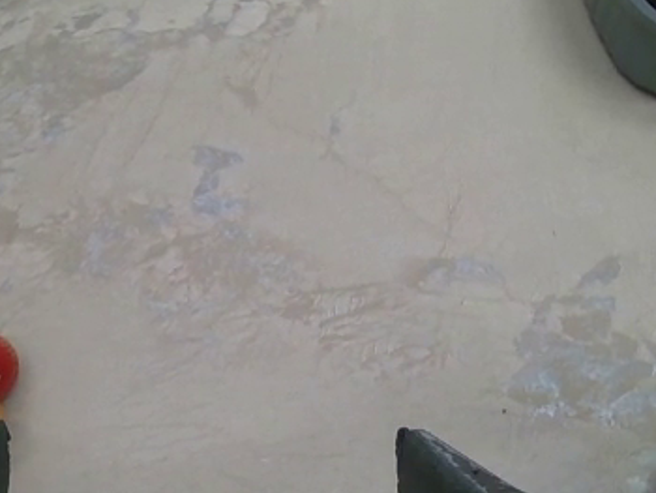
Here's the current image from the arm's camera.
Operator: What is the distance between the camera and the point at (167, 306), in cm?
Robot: 40.9
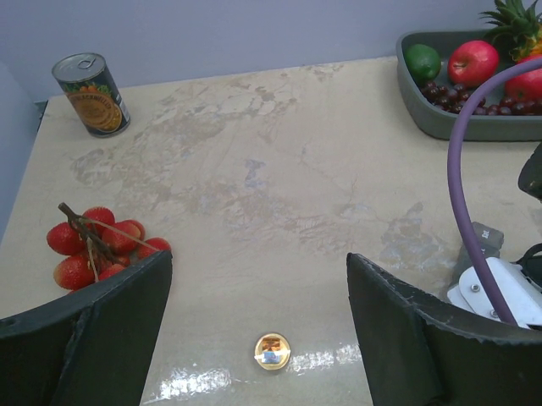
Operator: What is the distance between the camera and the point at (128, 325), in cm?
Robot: 10.3
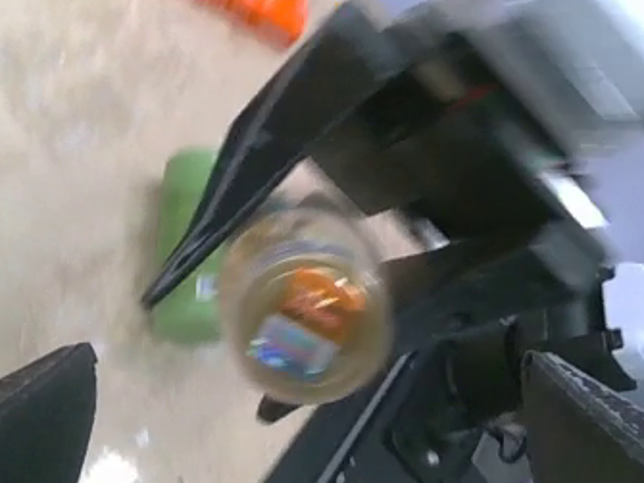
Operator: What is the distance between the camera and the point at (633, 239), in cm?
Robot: 77.8
